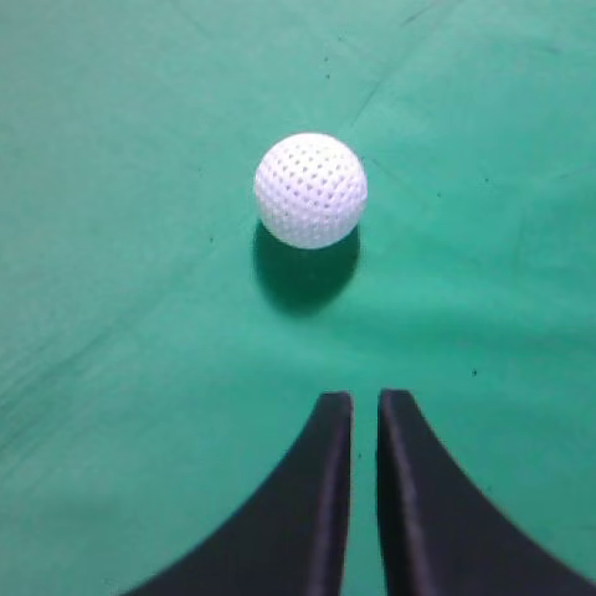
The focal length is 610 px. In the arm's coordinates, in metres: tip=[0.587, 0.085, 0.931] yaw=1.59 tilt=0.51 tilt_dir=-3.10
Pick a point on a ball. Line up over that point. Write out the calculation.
Ball: pixel (311, 190)
Spot straight below the gripper: (368, 401)
Error right in the image ≈ -0.018 m
Error up in the image ≈ 0.068 m
Image right, in the arm's axes = (cos(yaw), sin(yaw)) = (cos(1.59), sin(1.59)) = (-0.019, 1.000)
Image up, in the arm's axes = (-sin(yaw), cos(yaw)) = (-1.000, -0.019)
Move = error right * image right + error up * image up = -0.018 * (-0.019, 1.000) + 0.068 * (-1.000, -0.019) = (-0.068, -0.019) m
Goal = tip + move = (0.587, 0.085) + (-0.068, -0.019) = (0.519, 0.066) m
Length of the move = sqrt((-0.068)^2 + (-0.019)^2) = 0.071 m
Lined up before the move (within 0.02 m)? 0.071 >= 0.02, so no
